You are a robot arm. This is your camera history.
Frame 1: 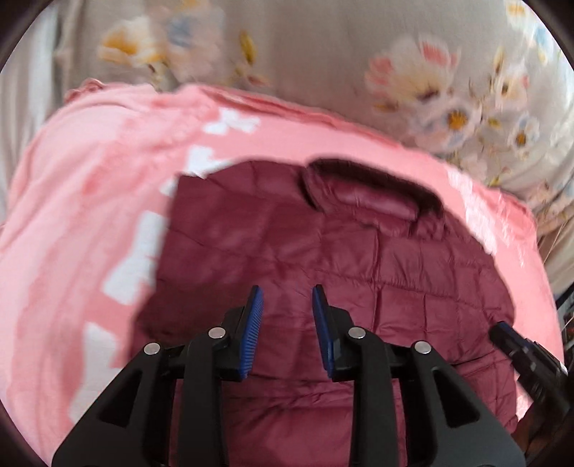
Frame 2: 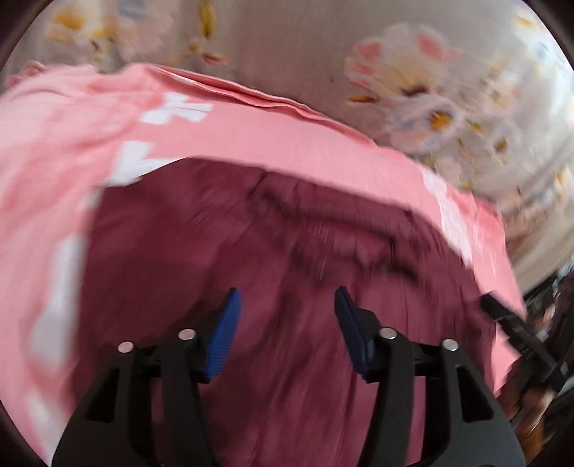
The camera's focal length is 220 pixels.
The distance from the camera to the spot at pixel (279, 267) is eighteen centimetres.
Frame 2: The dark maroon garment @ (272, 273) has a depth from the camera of eighteen centimetres.
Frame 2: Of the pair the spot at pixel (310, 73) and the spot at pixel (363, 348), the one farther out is the spot at pixel (310, 73).
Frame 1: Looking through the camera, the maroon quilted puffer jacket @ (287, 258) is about twenty-two centimetres away.
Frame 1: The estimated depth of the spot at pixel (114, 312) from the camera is fifteen centimetres.
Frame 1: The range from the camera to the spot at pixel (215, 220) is twenty-four centimetres.
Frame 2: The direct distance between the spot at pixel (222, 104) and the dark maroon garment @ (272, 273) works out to twenty-nine centimetres.
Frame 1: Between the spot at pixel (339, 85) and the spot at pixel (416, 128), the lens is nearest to the spot at pixel (339, 85).
